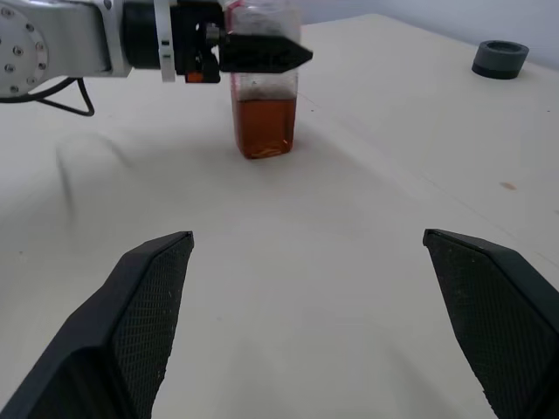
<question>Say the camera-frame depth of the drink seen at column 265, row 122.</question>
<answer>about 31.7 centimeters</answer>
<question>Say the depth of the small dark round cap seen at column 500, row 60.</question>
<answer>about 48.1 centimeters</answer>
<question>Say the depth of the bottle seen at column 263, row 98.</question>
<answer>about 29.9 centimeters</answer>
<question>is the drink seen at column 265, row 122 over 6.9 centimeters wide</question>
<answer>no</answer>
